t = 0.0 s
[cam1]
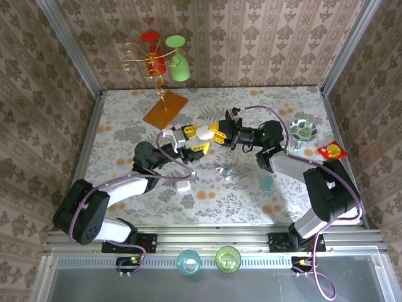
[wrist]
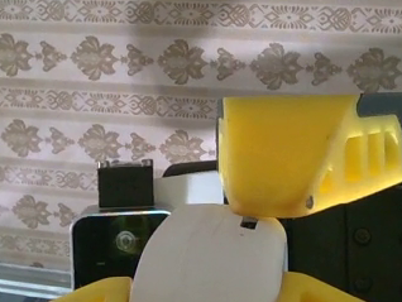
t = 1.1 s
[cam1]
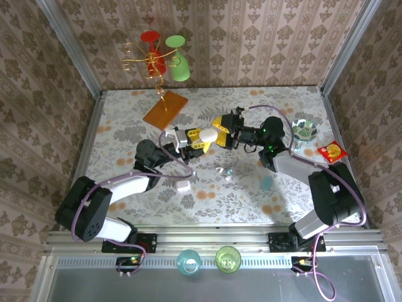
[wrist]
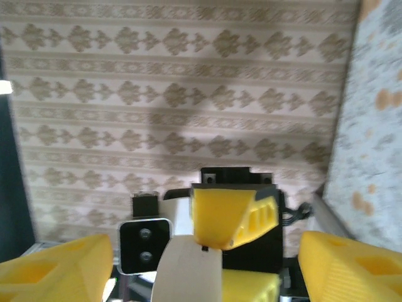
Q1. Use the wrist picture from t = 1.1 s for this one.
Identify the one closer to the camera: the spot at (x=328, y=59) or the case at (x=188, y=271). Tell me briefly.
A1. The case at (x=188, y=271), it seems.

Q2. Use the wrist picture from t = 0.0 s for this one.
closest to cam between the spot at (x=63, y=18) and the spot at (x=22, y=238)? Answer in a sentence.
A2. Pretty sure it's the spot at (x=63, y=18).

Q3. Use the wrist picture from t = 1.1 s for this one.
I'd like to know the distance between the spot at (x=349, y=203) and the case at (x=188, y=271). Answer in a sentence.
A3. I'd say 21.3 in.

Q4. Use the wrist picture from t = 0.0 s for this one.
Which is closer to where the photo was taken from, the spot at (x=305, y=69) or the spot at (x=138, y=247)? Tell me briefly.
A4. Should be the spot at (x=138, y=247).

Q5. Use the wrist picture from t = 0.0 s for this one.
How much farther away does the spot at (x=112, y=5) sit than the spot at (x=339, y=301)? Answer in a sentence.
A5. The spot at (x=112, y=5) sits 24.2 in further back.

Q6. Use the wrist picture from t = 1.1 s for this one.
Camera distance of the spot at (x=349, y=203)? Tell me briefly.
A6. Maybe 20.6 in.

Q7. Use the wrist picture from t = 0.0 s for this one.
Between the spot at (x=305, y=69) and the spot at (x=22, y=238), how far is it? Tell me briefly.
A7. Around 23.0 in.

